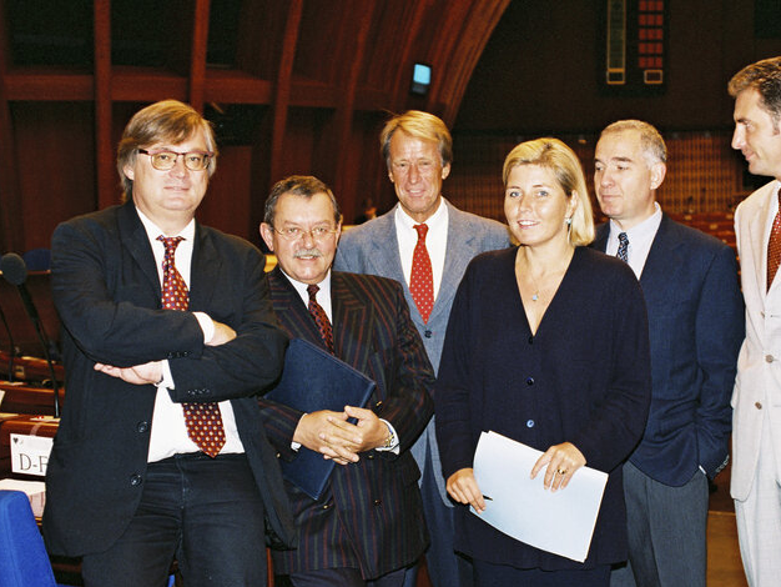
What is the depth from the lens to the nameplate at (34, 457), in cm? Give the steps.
Edges: (9, 444), (53, 444)
Real span across the view ≈ 12.1 cm
Apparent span = 53 - 9 = 44 px
Focal length ≈ 910 px
Depth = focal length · real span / apparent span = 910 · 12.1 / 44 = 250.2 cm
